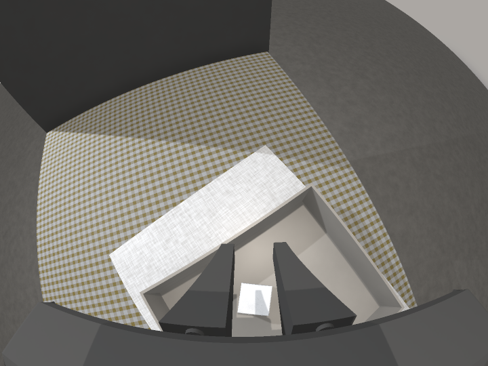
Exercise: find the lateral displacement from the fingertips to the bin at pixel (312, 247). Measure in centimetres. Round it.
For the bin at pixel (312, 247): 9 centimetres right.
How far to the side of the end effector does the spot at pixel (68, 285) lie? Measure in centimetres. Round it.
Looks like 30 centimetres left.
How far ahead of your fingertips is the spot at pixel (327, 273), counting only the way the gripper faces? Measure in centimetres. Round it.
Approx. 12 centimetres.
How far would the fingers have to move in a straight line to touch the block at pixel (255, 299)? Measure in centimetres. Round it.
Estimated at 16 centimetres.
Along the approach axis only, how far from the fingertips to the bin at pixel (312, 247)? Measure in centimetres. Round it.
15 centimetres more.
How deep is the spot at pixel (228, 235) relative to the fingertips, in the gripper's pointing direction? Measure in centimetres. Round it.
Looks like 17 centimetres.
